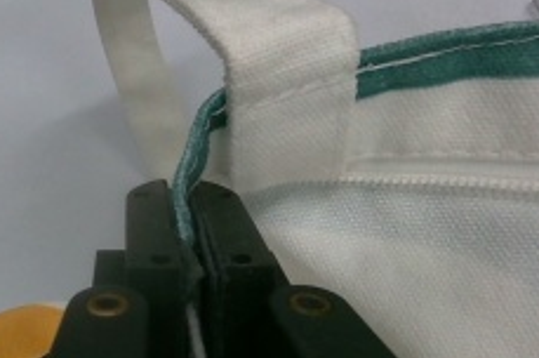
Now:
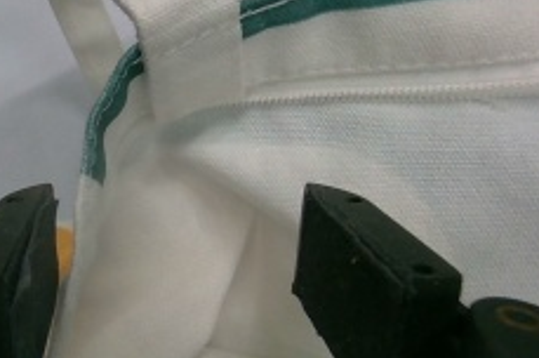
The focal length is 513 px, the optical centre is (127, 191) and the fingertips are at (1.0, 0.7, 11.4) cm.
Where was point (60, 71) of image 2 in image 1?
[98, 100]
